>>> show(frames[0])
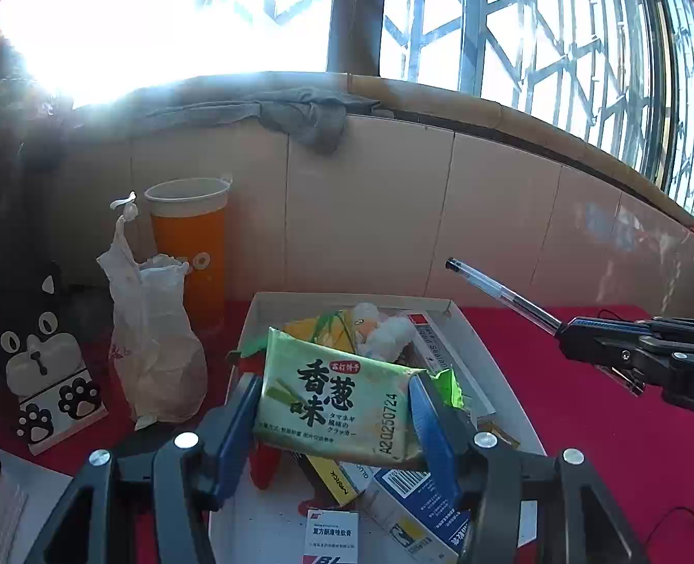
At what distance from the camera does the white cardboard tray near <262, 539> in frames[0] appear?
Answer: 16.0 cm
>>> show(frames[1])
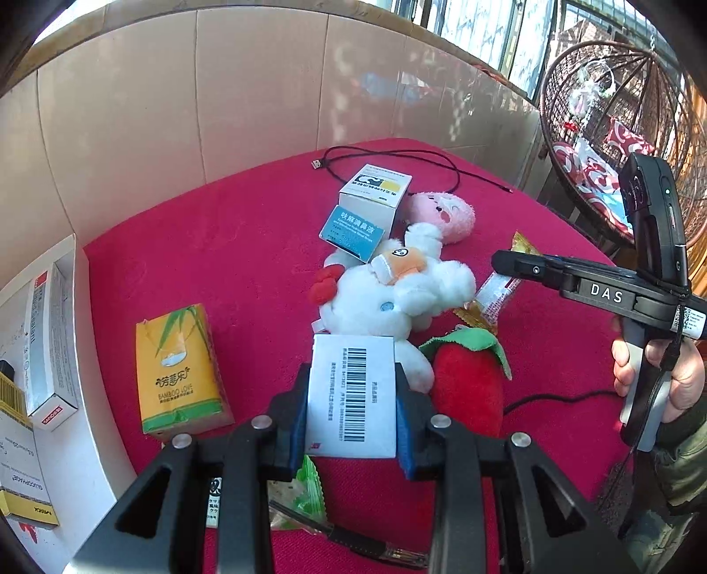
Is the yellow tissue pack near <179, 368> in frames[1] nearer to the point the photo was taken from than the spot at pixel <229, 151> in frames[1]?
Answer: yes
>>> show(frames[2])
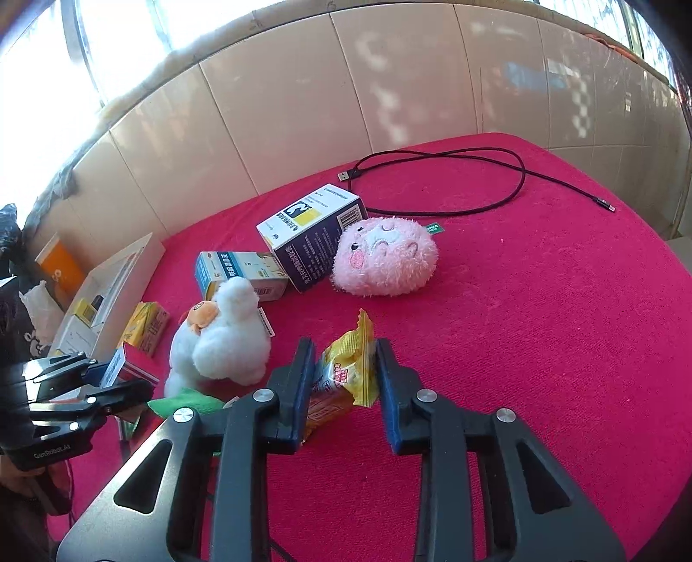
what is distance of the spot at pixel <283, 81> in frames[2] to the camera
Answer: 29.2 cm
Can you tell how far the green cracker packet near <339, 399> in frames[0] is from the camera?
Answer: 11.2 cm
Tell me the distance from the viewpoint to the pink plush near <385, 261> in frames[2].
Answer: 16.4 cm
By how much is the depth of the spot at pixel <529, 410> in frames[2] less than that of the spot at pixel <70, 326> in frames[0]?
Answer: 17.7 cm
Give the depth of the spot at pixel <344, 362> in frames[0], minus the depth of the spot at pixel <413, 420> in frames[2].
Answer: 5.0 cm
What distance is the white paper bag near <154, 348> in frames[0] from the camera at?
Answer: 18.6 cm
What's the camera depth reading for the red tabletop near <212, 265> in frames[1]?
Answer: 21.6 cm
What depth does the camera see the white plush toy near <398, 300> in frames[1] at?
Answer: 15.0 cm
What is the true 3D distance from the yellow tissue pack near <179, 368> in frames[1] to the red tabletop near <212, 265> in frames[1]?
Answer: 11.7 cm
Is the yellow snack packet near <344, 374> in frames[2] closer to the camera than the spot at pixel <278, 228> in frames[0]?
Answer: yes
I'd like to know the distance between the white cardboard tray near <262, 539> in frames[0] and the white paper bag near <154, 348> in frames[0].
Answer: 15.4 cm
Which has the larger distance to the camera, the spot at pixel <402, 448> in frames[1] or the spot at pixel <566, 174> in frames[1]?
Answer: the spot at pixel <566, 174> in frames[1]
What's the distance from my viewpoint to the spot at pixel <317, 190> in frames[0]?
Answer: 36.0 cm
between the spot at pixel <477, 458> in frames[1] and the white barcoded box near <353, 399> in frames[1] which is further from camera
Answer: the white barcoded box near <353, 399> in frames[1]
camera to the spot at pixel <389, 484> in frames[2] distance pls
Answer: 10.6 cm
